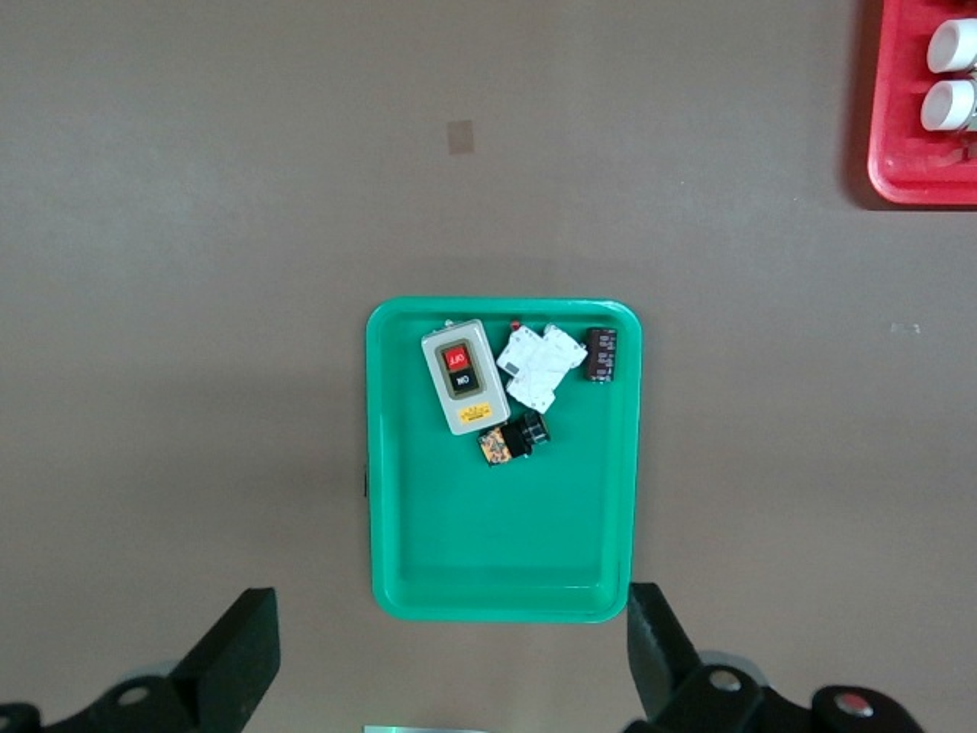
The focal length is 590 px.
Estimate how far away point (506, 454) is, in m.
0.576
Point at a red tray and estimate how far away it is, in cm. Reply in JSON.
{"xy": [918, 167], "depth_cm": 55.1}
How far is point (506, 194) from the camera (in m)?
0.562
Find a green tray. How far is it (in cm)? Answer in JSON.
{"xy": [521, 541], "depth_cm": 62.1}
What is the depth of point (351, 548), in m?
0.627
